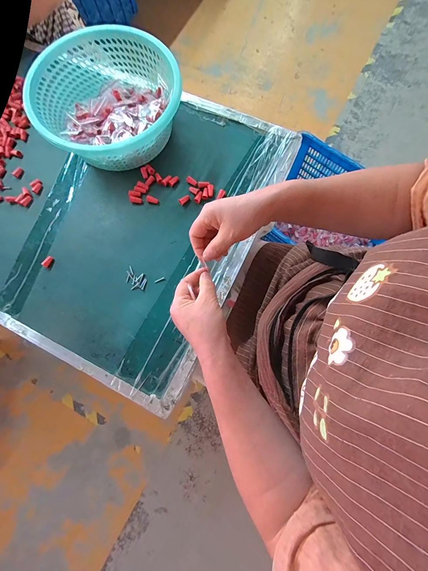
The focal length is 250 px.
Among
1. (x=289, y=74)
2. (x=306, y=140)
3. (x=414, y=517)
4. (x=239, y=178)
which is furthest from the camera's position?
(x=289, y=74)

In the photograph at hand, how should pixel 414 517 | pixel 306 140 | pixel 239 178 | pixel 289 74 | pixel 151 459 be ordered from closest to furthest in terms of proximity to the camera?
pixel 414 517, pixel 239 178, pixel 306 140, pixel 151 459, pixel 289 74

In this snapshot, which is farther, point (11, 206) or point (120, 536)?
point (120, 536)

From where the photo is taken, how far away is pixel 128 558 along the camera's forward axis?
102.8 cm

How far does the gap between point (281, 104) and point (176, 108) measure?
129.5cm

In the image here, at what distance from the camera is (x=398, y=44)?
1.516 m

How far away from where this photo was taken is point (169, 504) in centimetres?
105.8

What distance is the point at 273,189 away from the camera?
31.5cm

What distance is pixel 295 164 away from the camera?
1.147 m

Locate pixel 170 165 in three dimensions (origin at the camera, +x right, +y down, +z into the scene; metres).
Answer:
(-0.091, -0.248, 0.517)

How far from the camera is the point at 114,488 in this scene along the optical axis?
105.7 cm

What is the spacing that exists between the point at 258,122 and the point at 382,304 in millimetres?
492

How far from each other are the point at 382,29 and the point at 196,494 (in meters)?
2.719

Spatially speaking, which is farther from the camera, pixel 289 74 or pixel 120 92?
pixel 289 74

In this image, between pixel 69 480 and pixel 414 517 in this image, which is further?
pixel 69 480

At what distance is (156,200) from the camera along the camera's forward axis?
506 mm

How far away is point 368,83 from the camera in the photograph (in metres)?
1.460

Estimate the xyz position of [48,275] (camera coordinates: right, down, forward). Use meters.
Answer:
(-0.330, -0.020, 0.498)

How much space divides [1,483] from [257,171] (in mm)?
1660

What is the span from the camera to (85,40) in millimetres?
483

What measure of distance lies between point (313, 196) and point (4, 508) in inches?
67.52

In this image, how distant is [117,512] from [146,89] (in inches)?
57.88

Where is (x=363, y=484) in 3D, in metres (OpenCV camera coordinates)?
(0.094, 0.125, 0.157)
